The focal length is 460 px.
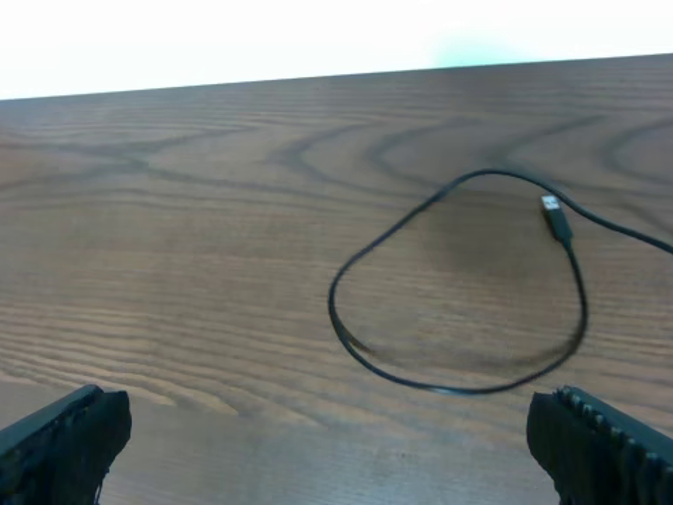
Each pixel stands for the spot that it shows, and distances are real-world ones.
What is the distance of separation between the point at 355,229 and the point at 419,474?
0.689 ft

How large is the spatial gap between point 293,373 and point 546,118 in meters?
0.322

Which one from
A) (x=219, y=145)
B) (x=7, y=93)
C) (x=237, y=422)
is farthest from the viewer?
(x=7, y=93)

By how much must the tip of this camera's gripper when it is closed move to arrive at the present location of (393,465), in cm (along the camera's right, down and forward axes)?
(4.5, 12.8, 25.2)

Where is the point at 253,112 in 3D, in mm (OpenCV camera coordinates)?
(-92, -153, 498)

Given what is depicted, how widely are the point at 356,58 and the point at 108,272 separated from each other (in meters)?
0.338

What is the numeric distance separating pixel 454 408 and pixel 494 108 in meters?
0.275

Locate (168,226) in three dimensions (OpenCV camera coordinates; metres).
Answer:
(-0.175, -0.027, 0.472)

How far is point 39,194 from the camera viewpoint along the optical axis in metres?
0.531

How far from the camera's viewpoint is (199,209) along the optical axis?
46.9 cm

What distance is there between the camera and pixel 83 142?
1.782 feet

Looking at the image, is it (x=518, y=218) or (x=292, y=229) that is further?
(x=292, y=229)

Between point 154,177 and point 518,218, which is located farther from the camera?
point 154,177

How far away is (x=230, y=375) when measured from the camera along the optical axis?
40.1 centimetres

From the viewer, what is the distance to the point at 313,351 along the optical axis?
39.2 cm

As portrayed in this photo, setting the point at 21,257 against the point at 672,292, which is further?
the point at 21,257

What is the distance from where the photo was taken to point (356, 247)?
1.364 feet

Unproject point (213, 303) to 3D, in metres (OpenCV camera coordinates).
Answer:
(-0.116, 0.048, 0.429)

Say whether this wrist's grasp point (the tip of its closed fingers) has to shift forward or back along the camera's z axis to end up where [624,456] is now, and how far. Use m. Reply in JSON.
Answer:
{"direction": "back", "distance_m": 0.026}

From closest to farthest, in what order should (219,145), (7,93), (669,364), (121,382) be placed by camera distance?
(669,364) < (121,382) < (219,145) < (7,93)

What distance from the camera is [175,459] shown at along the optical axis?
0.386 metres

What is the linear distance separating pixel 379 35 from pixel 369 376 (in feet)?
1.028

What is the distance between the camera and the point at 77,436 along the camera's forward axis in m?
0.076

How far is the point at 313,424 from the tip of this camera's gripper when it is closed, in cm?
29.6

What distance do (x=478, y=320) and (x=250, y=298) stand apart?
202mm

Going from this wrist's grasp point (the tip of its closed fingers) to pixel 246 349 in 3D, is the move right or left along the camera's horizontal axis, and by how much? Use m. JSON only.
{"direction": "left", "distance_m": 0.079}

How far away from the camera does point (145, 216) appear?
483 mm
